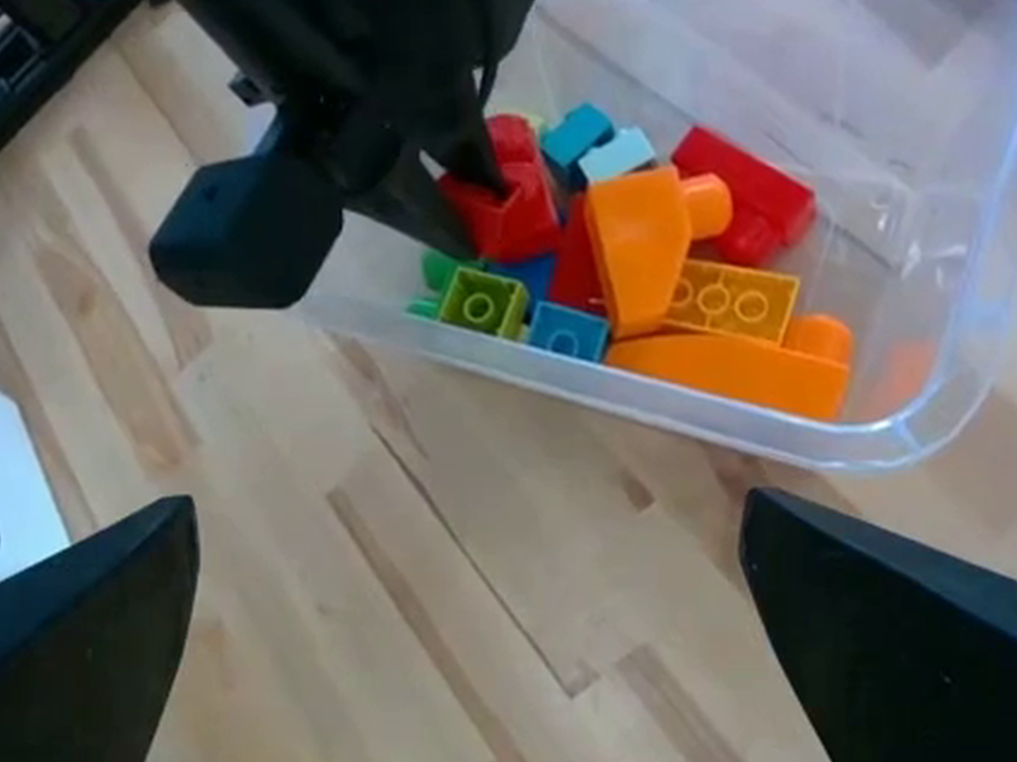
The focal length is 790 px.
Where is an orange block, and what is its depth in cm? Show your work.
Location: (743, 370)
Edge pixels: (629, 340), (844, 394)
Apparent size = √((844 − 629)² + (394 − 340)²) = 222 px
Actual size ≈ 8.6 cm
Depth = focal length × actual size ÷ apparent size = 790 × 8.6 ÷ 222 = 30.6 cm
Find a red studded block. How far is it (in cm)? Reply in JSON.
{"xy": [497, 215], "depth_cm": 30.5}
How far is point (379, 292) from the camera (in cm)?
44.2
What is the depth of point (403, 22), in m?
0.235
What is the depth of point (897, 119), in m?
0.357
